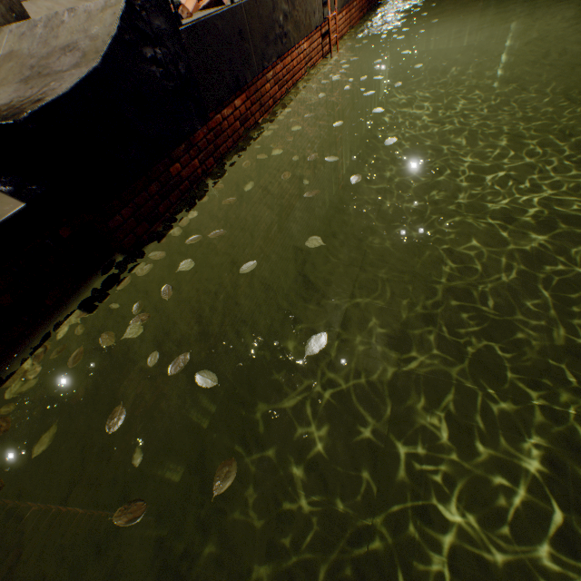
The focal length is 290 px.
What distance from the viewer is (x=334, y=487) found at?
4375 millimetres

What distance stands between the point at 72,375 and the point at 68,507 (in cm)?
115

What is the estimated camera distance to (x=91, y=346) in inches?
101

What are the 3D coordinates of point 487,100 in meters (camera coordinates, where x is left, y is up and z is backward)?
(-8.55, 8.23, -12.58)

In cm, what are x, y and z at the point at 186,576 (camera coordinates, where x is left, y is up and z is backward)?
(130, -358, -364)

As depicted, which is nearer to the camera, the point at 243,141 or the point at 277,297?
the point at 243,141

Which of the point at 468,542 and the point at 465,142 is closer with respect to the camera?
the point at 468,542

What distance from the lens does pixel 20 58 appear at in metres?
2.41

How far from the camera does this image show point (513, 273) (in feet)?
21.9

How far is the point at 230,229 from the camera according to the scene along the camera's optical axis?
152 inches

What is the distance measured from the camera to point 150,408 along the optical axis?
3.35 m

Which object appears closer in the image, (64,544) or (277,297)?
(64,544)

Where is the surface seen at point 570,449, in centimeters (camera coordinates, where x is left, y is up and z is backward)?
(-418, -238, -434)

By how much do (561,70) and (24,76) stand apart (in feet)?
61.6

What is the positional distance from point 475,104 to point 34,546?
17391mm

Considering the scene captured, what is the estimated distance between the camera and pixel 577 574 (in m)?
3.64

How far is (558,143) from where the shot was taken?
946 centimetres

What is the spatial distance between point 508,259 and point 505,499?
16.8 ft

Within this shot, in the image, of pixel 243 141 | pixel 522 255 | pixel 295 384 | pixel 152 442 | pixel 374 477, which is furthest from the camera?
pixel 522 255

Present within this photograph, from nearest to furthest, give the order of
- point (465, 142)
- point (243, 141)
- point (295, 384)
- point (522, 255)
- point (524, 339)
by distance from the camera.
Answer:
1. point (243, 141)
2. point (295, 384)
3. point (524, 339)
4. point (522, 255)
5. point (465, 142)

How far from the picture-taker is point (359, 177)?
107 inches

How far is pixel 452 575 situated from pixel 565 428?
2.73m

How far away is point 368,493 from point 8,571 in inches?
157
